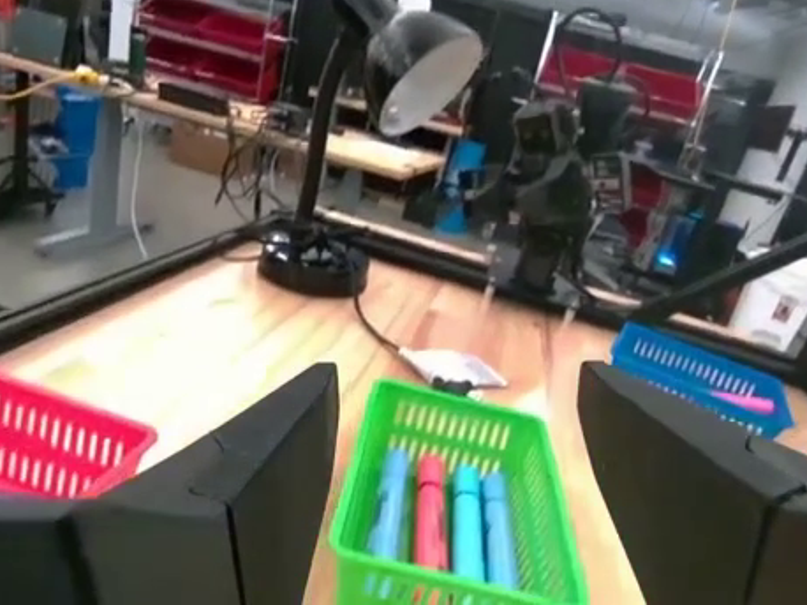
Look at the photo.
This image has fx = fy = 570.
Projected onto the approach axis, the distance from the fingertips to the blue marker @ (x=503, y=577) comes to 12.8 cm.
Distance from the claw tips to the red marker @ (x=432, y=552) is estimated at 21.9 cm.
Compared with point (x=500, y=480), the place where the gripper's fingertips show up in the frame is higher.
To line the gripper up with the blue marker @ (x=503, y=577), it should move 3.6 cm to the right and 18.2 cm down.
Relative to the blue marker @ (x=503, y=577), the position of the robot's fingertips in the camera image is higher.
